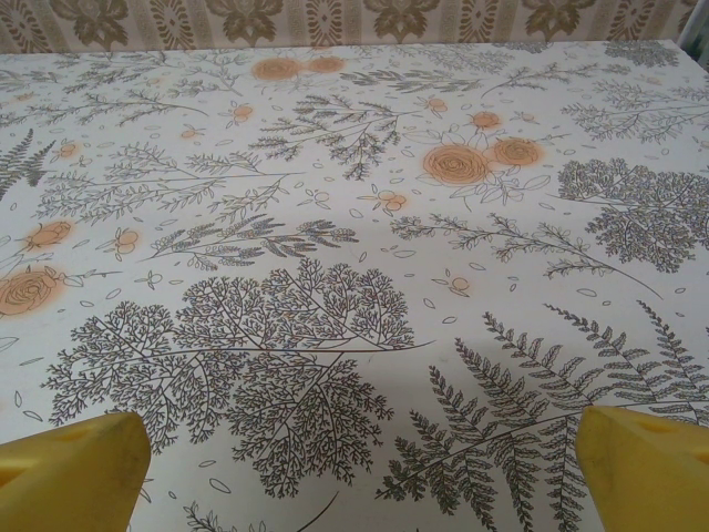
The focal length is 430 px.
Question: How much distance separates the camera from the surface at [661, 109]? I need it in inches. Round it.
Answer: 12 in.

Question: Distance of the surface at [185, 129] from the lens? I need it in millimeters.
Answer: 298 mm.

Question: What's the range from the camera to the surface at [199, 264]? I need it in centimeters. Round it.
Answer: 22 cm.

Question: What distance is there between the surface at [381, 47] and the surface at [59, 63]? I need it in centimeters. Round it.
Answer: 28 cm.

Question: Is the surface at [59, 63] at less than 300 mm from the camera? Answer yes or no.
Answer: No.

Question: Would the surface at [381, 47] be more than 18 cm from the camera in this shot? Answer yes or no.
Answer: Yes.

